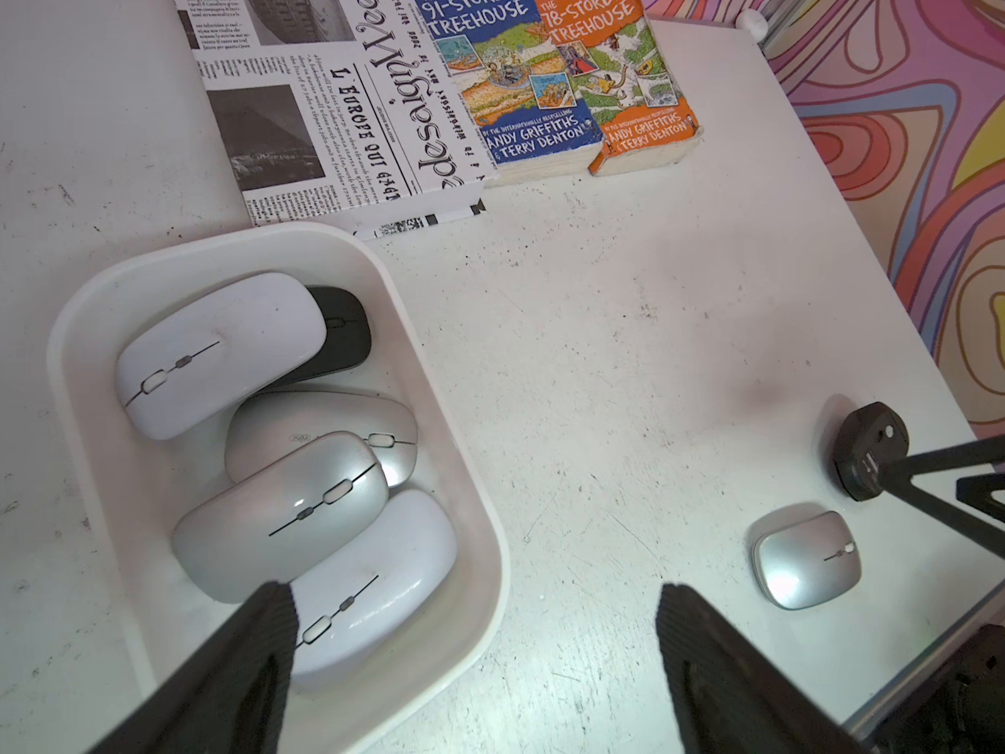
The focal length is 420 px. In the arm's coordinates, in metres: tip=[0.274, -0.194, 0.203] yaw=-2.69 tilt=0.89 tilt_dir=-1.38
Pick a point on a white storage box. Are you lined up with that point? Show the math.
White storage box: at (143, 480)
Where the gripper would land, going straight down: (403, 574)
Offset right in the picture ≈ -0.145 m
Offset up in the picture ≈ 0.046 m
Picture right, in the arm's axes = (cos(yaw), sin(yaw)) = (cos(-2.69), sin(-2.69)) = (-0.900, -0.436)
Picture up, in the arm's axes = (-sin(yaw), cos(yaw)) = (0.436, -0.900)
Move = offset right × picture right + offset up × picture up = -0.145 × (-0.900, -0.436) + 0.046 × (0.436, -0.900) = (0.151, 0.022) m
New position = tip + move = (0.274, -0.194) + (0.151, 0.022) = (0.425, -0.172) m
Distance to move = √(0.151² + 0.022²) = 0.153 m
Lined up (within 0.02 m)? 0.153 ≥ 0.02, so no
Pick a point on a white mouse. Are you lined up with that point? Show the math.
White mouse: at (357, 595)
Where the gripper would land, going straight down: (403, 574)
Offset right in the picture ≈ -0.025 m
Offset up in the picture ≈ -0.010 m
Picture right, in the arm's axes = (cos(yaw), sin(yaw)) = (cos(-2.69), sin(-2.69)) = (-0.900, -0.436)
Picture up, in the arm's axes = (-sin(yaw), cos(yaw)) = (0.436, -0.900)
Move = offset right × picture right + offset up × picture up = -0.025 × (-0.900, -0.436) + (-0.010) × (0.436, -0.900) = (0.018, 0.020) m
New position = tip + move = (0.274, -0.194) + (0.018, 0.020) = (0.292, -0.174) m
Distance to move = √(0.018² + 0.020²) = 0.027 m
Lined up (within 0.02 m)? 0.027 ≥ 0.02, so no
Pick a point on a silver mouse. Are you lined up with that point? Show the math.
Silver mouse: at (804, 558)
Where the gripper would land, going straight down: (403, 574)
Offset right in the picture ≈ 0.313 m
Offset up in the picture ≈ 0.005 m
Picture right, in the arm's axes = (cos(yaw), sin(yaw)) = (cos(-2.69), sin(-2.69)) = (-0.900, -0.436)
Picture up, in the arm's axes = (-sin(yaw), cos(yaw)) = (0.436, -0.900)
Move = offset right × picture right + offset up × picture up = 0.313 × (-0.900, -0.436) + 0.005 × (0.436, -0.900) = (-0.280, -0.141) m
New position = tip + move = (0.274, -0.194) + (-0.280, -0.141) = (-0.006, -0.335) m
Distance to move = √((-0.280)² + (-0.141)²) = 0.313 m
Lined up (within 0.02 m)? 0.313 ≥ 0.02, so no
